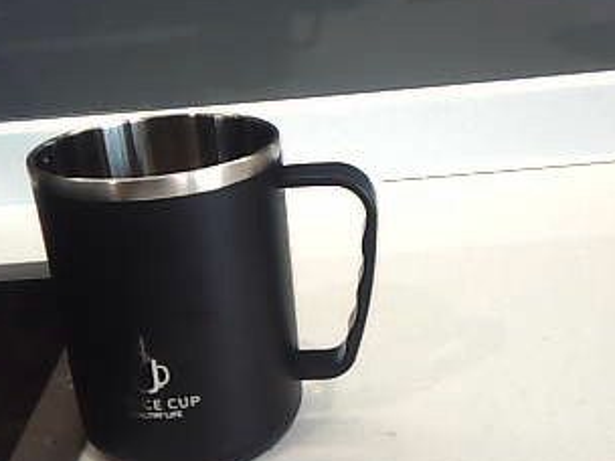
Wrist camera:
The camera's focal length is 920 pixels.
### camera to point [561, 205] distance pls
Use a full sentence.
From the viewpoint of this photo, point [561, 205] is 0.54 m away.

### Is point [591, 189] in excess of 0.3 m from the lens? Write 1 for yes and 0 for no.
1

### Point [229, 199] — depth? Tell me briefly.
The camera is separated from point [229, 199] by 0.29 m.

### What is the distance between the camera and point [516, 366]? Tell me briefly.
The scene depth at point [516, 366] is 0.37 m.

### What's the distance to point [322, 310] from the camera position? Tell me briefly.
The scene depth at point [322, 310] is 0.43 m.

